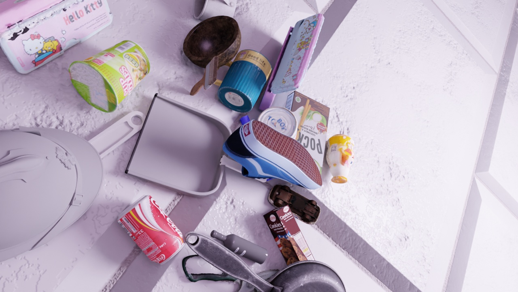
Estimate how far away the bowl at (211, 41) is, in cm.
75.8
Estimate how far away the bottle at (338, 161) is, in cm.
84.6
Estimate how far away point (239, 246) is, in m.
0.670
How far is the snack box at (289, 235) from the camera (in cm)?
72.8
